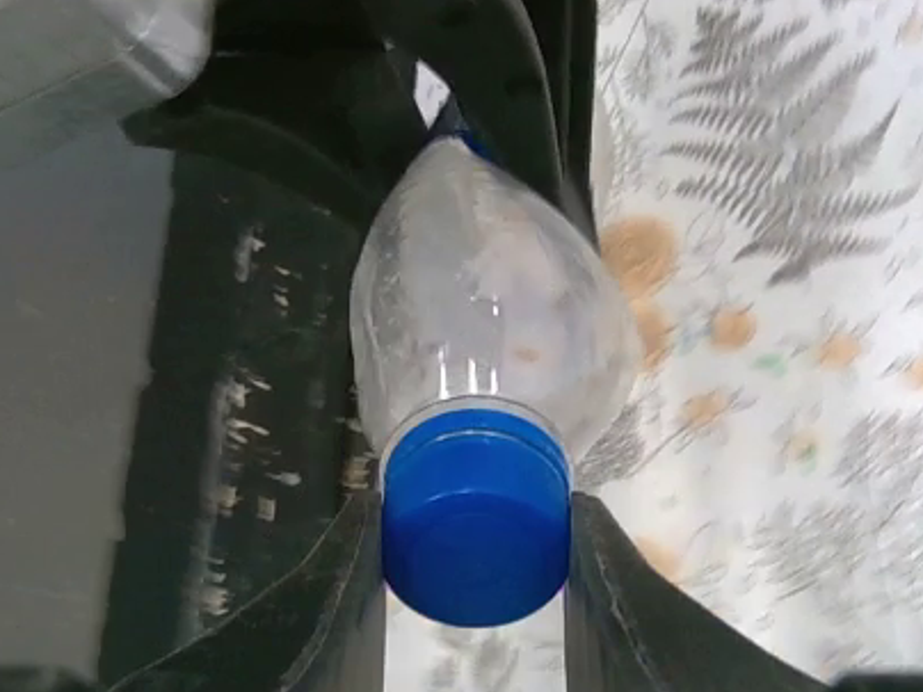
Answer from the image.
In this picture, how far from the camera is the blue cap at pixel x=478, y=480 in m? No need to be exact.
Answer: 0.13 metres
